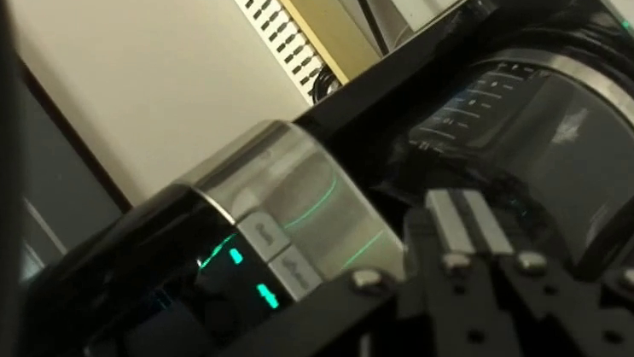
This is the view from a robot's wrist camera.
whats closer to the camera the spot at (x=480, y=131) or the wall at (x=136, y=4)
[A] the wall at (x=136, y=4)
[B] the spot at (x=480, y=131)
B
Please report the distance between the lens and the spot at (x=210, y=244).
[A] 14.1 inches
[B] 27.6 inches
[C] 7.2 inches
C
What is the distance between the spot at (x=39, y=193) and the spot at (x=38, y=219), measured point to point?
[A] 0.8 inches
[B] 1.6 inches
A
